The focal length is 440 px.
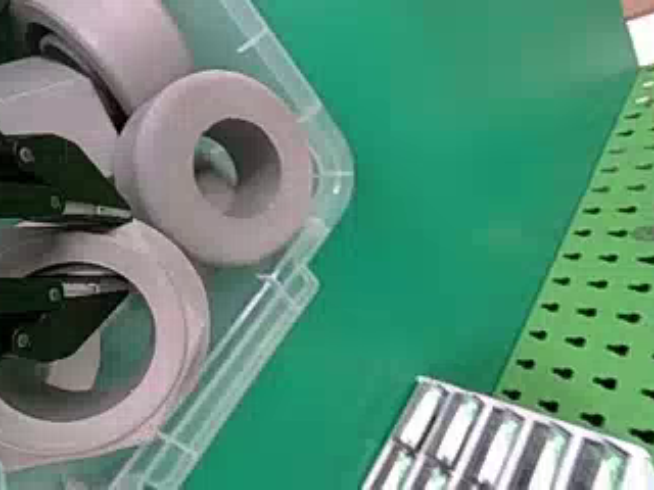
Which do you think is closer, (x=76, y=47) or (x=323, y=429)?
(x=76, y=47)

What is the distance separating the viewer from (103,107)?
0.745ft

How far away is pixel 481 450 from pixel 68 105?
43.5 cm

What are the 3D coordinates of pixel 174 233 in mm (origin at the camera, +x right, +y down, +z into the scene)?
(-69, -5, 197)

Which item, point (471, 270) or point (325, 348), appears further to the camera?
point (471, 270)

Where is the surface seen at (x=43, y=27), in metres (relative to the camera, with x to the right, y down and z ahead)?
(-0.150, -0.115, 0.225)

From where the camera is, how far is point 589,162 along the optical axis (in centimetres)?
79.9

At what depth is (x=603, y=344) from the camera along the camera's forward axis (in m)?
0.584

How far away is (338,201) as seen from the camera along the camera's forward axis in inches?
10.24

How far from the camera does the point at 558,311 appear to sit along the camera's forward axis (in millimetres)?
655

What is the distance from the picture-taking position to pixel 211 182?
0.258 metres

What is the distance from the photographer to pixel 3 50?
10.39 inches

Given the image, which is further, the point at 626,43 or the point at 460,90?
the point at 626,43

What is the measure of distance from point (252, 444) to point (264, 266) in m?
0.224

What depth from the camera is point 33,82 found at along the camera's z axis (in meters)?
0.207

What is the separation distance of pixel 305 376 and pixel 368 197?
197 millimetres

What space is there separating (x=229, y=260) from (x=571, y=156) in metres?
0.725
